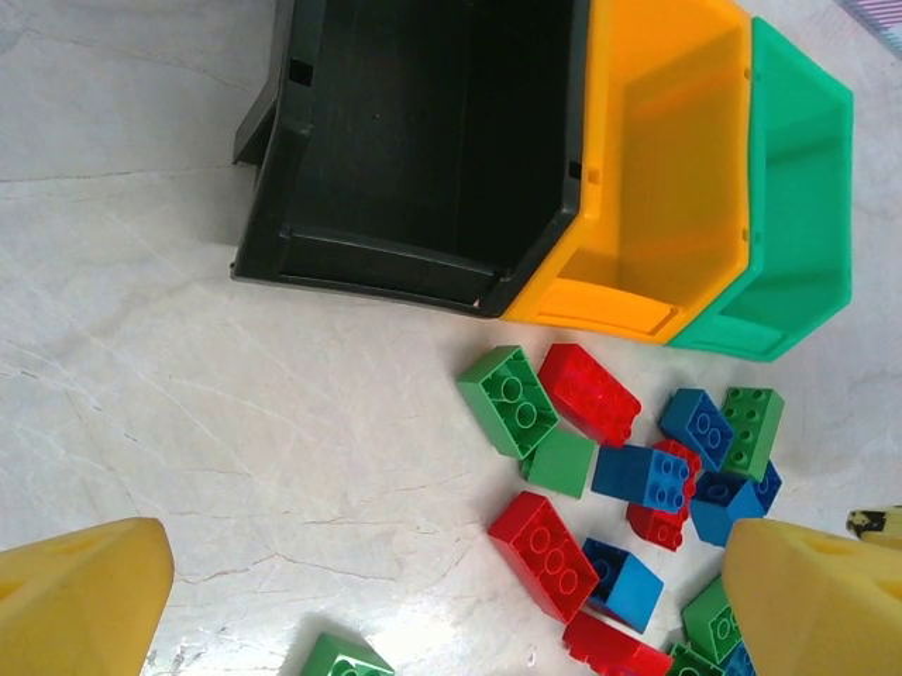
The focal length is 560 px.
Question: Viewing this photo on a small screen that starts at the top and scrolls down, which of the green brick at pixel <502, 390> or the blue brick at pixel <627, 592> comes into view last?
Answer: the blue brick

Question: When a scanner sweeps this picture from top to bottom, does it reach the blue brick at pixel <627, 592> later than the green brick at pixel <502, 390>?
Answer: yes

